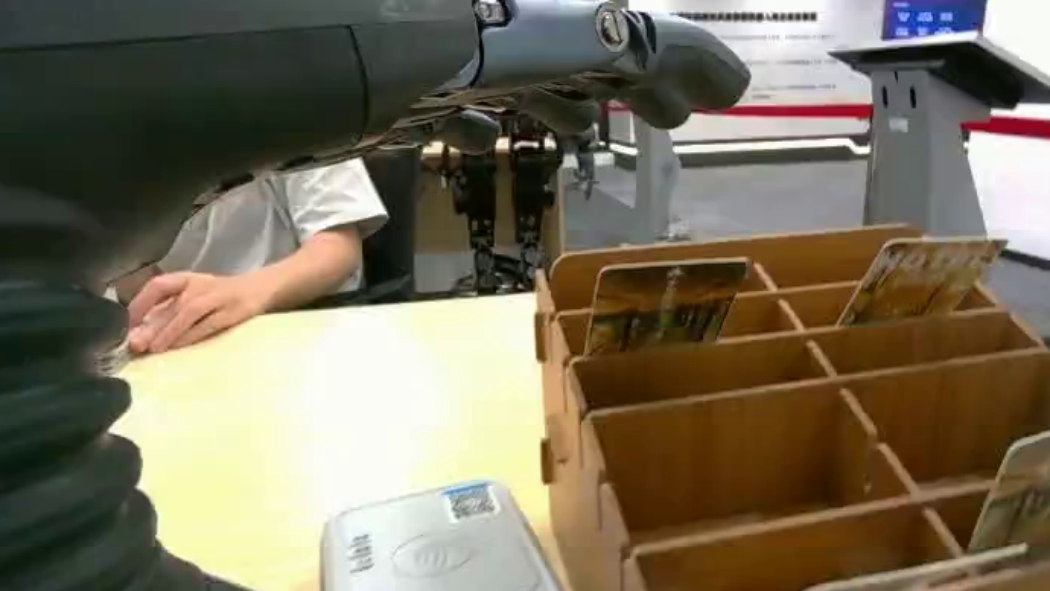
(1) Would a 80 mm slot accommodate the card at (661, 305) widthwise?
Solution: yes
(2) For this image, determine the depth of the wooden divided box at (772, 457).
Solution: Roughly 241 mm.
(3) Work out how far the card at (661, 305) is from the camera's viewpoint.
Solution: Maybe 231 mm.
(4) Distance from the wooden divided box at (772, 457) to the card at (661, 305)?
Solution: It's about 72 mm.
